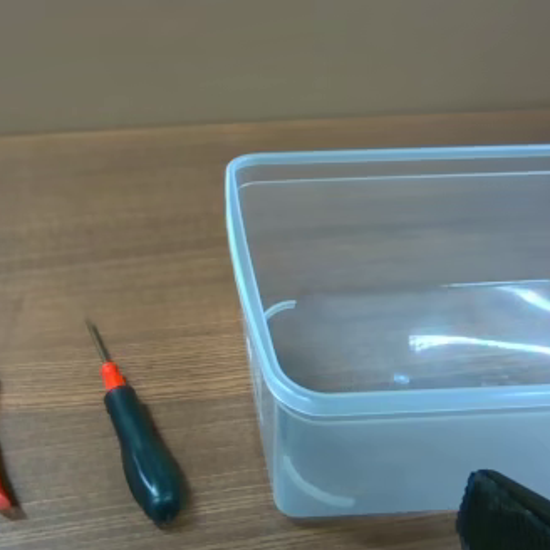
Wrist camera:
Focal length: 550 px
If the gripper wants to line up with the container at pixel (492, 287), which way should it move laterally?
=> right
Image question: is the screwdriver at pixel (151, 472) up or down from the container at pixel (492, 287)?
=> down
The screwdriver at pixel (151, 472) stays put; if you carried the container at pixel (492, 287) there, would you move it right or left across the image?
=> left
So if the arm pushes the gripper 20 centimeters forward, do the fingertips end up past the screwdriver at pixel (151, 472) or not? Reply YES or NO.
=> YES
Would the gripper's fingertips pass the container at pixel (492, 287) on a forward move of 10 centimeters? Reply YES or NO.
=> NO
